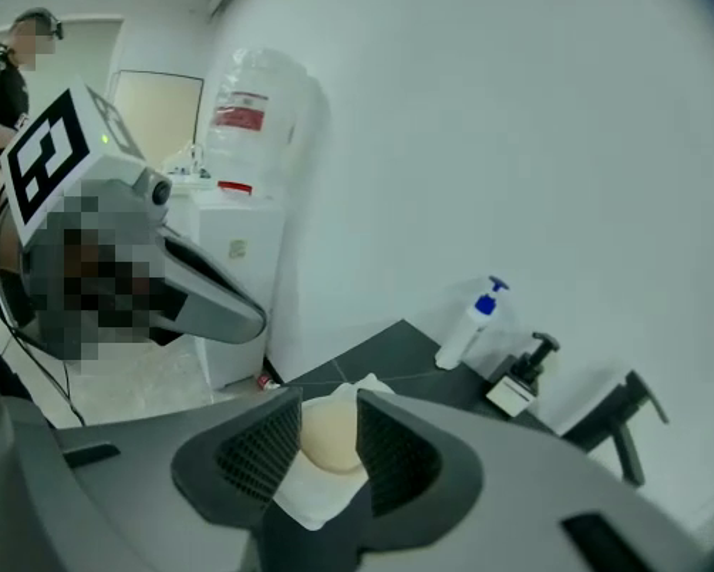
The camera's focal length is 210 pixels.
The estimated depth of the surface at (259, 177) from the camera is 603 millimeters.
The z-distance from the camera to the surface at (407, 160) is 415 millimeters.
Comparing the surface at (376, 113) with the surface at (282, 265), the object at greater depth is the surface at (282, 265).
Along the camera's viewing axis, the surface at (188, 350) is 1000 millimeters out.
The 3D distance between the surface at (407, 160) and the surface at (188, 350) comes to 1397 millimeters.
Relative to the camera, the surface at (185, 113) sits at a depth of 1316 millimeters.
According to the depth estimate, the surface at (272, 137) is 548 millimeters from the camera.
